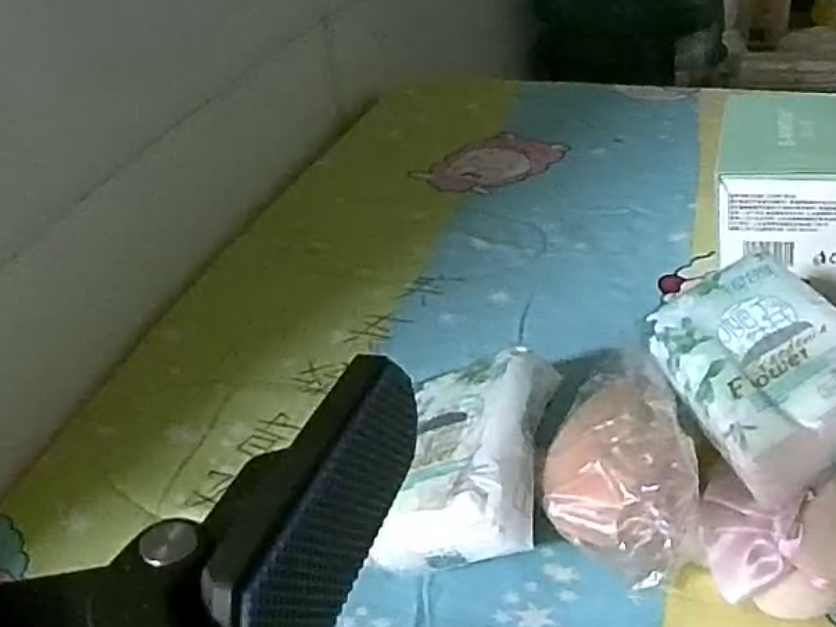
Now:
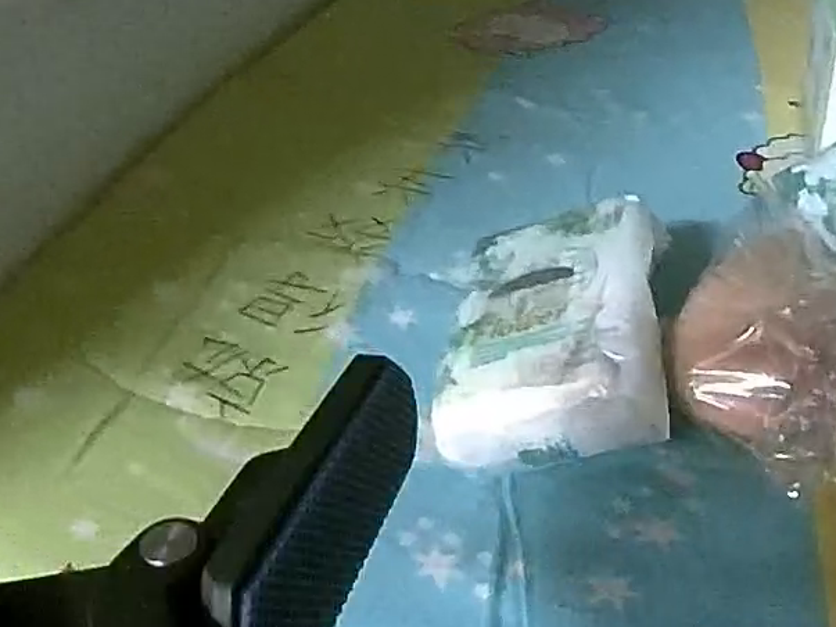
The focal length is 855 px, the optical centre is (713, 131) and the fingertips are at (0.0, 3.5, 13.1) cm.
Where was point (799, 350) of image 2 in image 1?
[624, 480]
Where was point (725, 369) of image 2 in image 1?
[574, 494]
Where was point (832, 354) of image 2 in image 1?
[655, 482]
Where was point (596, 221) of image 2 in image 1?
[492, 370]
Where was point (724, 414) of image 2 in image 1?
[577, 528]
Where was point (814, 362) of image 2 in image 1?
[639, 489]
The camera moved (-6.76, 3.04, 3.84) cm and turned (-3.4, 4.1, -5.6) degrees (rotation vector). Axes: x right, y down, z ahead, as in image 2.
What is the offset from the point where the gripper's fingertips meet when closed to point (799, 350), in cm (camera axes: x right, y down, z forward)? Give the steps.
Match in image 1: (624, 480)
Lens distortion: noticeable, but triangulation still works here
With the camera's turn undone = (624, 480) rotated by (3.4, -4.1, 5.6) degrees = (533, 413)
Shift in x = 533 − 799 = -266 px
Pixels from centre = 533 − 713 = -180 px
Depth = (focal length × move right − pixels from centre × move ahead) / shift = (855 × (-6.76) − (-180) × 3.84) / (-266) = (-5779.8 − (-691.2)) / (-266) = -5088.6 / (-266) = 19.1 cm
Right of the camera = (x − centre x) × depth / focal length = (799 − 713) × 19.1 / 855 = 1.9 cm
Down from the camera = (y − centre y) × depth / focal length = (350 − 131) × 19.1 / 855 = 4.9 cm
Offset = (right, down, depth) − fingertips = (1.9, 4.9, 19.1) − (0.0, 3.5, 13.1) = (1.9, 1.4, 6.0) cm
Is that point where the fingertips would close? no
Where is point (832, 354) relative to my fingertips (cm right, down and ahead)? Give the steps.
Match in image 1: (655, 482)
Lens distortion: noticeable, but triangulation still works here
With the camera's turn undone = (655, 482) rotated by (3.4, -4.1, 5.6) degrees = (564, 417)
Shift in x = 564 − 832 = -268 px
Pixels from centre = 564 − 713 = -149 px
Depth = (focal length × move right − pixels from centre × move ahead) / shift = (855 × (-6.76) − (-149) × 3.84) / (-268) = (-5779.8 − (-572.16)) / (-268) = -5207.64 / (-268) = 19.4 cm
Right of the camera ≈ 2.8 cm
Down from the camera ≈ 5.2 cm
Offset = (right, down, depth) − fingertips = (2.8, 5.2, 19.4) − (0.0, 3.5, 13.1) = (2.8, 1.7, 6.3) cm
Is that point where the fingertips would close? no
